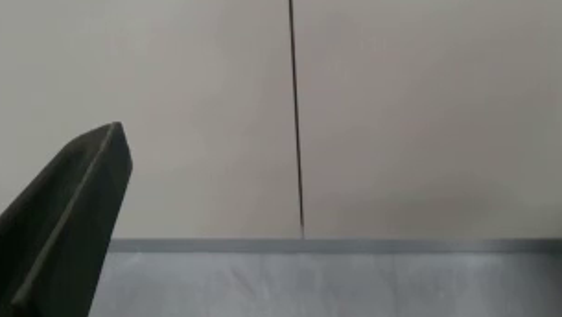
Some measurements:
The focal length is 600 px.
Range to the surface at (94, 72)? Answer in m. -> 0.55
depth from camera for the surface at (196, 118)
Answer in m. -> 0.60
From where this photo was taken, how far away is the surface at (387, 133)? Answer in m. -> 0.60
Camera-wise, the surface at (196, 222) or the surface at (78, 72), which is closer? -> surface at (78, 72)
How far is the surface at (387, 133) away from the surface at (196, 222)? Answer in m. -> 0.27
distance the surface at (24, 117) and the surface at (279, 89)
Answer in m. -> 0.26
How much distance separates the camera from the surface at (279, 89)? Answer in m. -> 0.56
